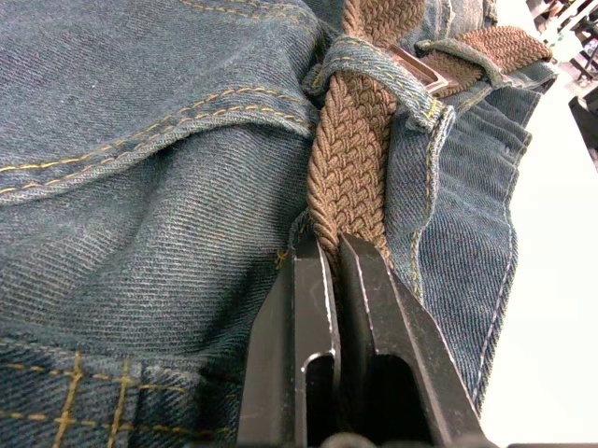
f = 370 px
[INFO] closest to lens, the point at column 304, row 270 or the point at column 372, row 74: point at column 304, row 270
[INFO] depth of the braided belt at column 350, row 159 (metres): 0.10
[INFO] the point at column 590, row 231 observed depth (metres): 0.21
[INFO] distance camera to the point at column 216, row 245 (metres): 0.09
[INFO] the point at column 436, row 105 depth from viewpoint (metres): 0.11
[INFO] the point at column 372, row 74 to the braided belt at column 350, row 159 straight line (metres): 0.02
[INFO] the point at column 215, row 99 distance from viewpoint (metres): 0.10
